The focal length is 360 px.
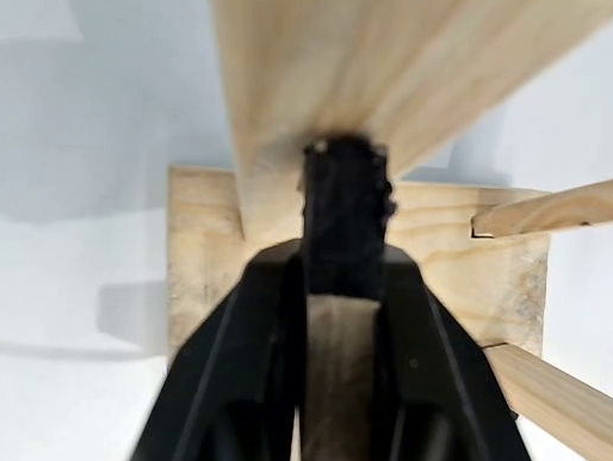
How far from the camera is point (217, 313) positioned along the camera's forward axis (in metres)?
0.07

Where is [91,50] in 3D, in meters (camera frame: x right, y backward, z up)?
(-0.087, -0.152, 0.073)

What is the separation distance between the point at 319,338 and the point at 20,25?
0.551 ft

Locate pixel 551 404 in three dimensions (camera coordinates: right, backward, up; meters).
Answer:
(0.136, -0.195, -0.096)

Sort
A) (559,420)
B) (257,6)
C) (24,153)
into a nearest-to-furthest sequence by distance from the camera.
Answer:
(257,6) → (24,153) → (559,420)

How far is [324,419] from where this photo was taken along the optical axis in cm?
6.6

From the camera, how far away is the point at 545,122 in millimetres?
252

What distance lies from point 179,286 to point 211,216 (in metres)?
0.04

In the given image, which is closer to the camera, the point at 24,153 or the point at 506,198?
the point at 24,153

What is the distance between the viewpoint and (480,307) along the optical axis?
228 mm

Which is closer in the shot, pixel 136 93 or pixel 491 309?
pixel 136 93

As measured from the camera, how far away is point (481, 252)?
227mm

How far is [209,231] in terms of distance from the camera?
17.2 cm

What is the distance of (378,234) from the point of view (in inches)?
2.52

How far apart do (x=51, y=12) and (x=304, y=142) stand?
0.14 meters

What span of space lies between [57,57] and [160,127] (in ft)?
0.14

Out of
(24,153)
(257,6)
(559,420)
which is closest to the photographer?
(257,6)

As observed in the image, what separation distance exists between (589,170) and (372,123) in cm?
29.8

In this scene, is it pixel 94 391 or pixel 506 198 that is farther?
pixel 506 198

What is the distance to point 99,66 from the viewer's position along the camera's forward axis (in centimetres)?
15.4

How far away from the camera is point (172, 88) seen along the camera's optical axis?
163mm

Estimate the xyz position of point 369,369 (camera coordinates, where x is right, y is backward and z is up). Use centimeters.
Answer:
(1.1, -6.5, -2.5)

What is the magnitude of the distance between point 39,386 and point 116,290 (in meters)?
0.05
